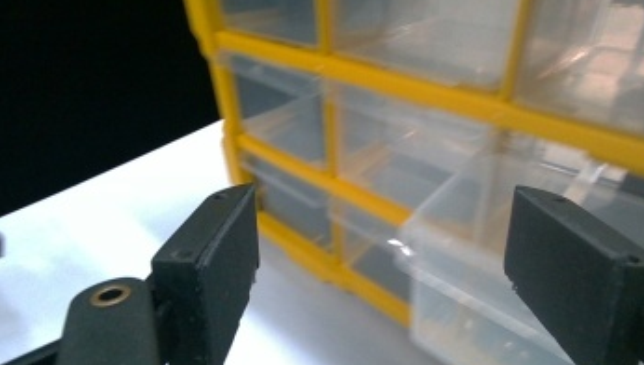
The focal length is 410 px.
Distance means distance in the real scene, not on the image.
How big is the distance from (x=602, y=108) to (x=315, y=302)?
0.903 ft

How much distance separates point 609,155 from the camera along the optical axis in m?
0.162

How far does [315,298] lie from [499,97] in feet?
0.819

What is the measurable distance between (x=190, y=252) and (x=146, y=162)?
1.866 feet

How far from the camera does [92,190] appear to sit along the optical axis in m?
0.540

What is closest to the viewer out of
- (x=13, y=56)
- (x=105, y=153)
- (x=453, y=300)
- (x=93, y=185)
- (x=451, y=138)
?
(x=453, y=300)

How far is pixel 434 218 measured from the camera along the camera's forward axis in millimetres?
157

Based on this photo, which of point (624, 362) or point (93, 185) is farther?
point (93, 185)

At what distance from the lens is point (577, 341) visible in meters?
0.072

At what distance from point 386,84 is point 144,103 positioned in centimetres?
102.5

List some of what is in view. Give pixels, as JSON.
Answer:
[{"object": "pulled-out clear plastic drawer", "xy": [475, 319]}]

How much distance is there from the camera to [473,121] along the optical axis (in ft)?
0.664

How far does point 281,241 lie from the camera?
40.5 centimetres

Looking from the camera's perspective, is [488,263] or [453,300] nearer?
[488,263]

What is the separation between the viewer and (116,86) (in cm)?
105.6

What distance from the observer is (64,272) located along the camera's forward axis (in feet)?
1.388

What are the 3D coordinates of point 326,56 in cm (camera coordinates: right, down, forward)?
(0.3, -8.0, 26.1)

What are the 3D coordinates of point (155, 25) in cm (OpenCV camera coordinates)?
(-42.2, -40.1, 106.4)
